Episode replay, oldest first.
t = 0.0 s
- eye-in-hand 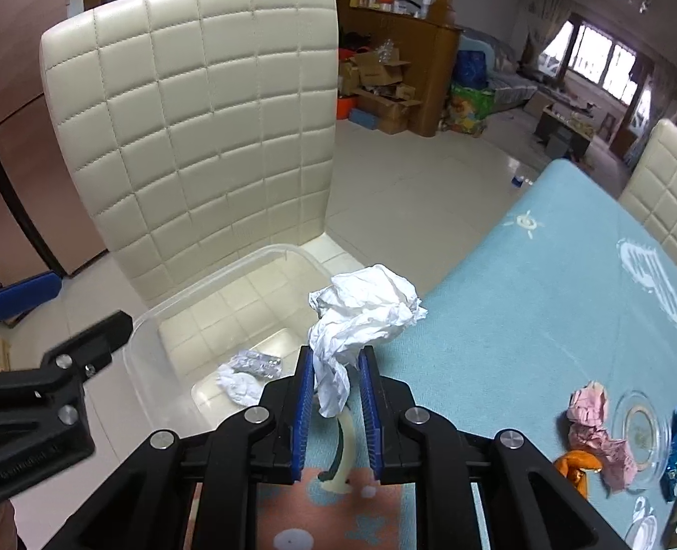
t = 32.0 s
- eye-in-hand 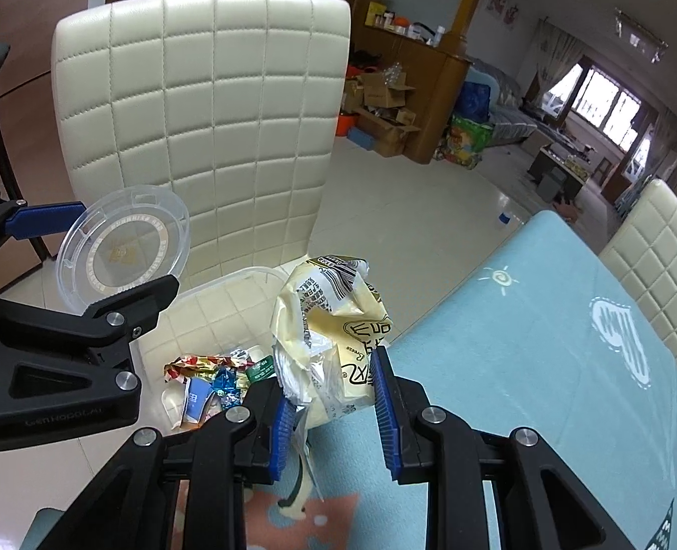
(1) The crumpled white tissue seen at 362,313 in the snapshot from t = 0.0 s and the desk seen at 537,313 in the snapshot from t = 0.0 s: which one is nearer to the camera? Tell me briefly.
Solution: The crumpled white tissue is closer.
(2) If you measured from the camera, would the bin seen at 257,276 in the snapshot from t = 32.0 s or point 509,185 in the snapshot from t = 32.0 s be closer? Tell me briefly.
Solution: The bin seen at 257,276 in the snapshot from t = 32.0 s is in front.
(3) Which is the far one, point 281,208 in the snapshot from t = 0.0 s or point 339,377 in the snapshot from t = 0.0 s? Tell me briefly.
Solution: Point 281,208 in the snapshot from t = 0.0 s is further.
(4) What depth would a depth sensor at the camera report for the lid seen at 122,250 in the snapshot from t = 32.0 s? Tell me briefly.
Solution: Depth: 142 mm.
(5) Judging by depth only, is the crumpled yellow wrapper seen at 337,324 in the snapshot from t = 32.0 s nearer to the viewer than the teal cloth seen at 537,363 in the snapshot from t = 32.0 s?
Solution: Yes.
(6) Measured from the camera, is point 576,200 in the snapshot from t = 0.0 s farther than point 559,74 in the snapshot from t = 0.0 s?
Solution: No.
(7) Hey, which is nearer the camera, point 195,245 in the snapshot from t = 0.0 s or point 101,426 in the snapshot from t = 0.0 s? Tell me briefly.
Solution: Pretty sure it's point 195,245 in the snapshot from t = 0.0 s.
